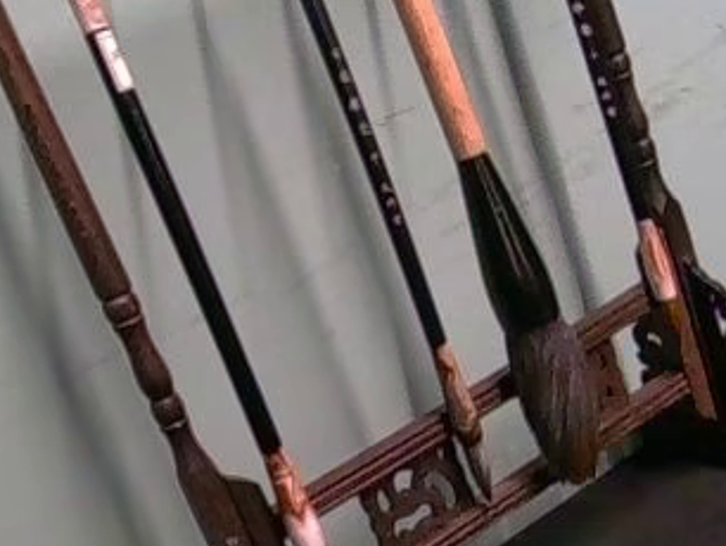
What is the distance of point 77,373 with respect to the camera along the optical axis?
14.19 inches

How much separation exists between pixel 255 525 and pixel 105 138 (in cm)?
15.7

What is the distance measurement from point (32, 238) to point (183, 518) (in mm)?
134

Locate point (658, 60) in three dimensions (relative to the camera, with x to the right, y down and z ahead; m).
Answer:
(0.138, -0.100, 0.465)

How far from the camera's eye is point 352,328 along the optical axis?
0.406 m

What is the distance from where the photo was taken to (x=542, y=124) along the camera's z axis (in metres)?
0.434

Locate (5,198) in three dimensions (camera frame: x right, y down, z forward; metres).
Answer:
(-0.135, -0.028, 0.342)

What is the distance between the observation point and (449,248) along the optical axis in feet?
1.386

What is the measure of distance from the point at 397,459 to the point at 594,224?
7.15 inches

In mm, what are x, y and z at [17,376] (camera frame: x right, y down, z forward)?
(-134, 40, 350)

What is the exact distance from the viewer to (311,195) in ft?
1.287

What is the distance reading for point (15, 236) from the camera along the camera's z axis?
1.132 feet

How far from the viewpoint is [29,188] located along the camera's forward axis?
34.6 cm

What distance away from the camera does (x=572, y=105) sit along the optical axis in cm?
44.1

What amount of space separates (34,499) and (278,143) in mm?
174

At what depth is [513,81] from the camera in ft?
1.403
